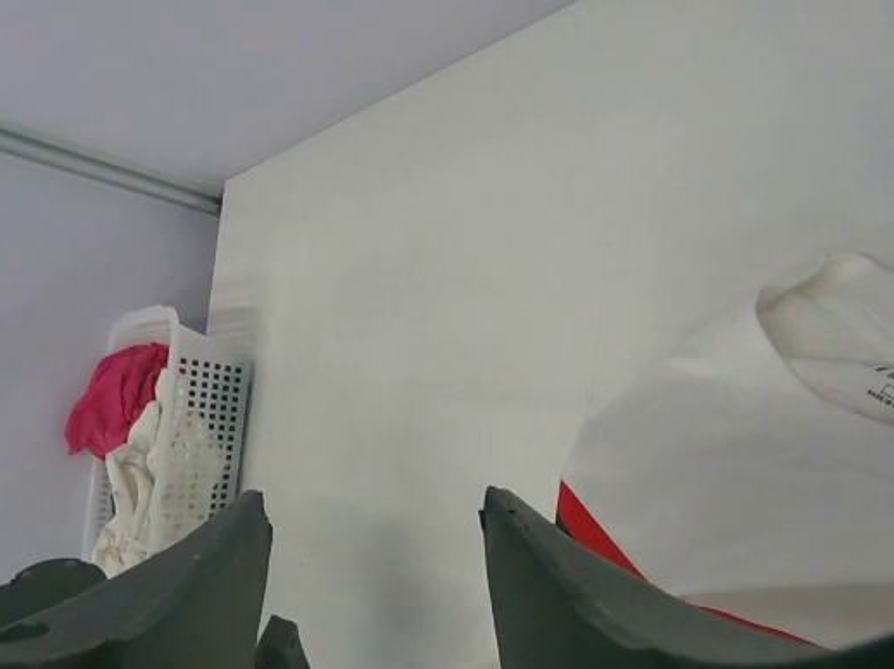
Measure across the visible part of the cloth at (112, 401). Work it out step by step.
True size ≈ 14.8 cm
Edge pixels: (86, 449), (145, 344)
Size in pixels = √((145 - 86)² + (449 - 344)²) = 120 px
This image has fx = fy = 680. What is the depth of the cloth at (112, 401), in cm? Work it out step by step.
Distance = focal length · true size / size in pixels = 680 · 14.8 / 120 = 83.9 cm
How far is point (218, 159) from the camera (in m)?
0.793
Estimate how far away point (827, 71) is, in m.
0.313
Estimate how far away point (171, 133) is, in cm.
73.0
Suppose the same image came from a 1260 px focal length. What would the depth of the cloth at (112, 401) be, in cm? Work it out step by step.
Distance = focal length · true size / size in pixels = 1260 · 14.8 / 120 = 155.4 cm
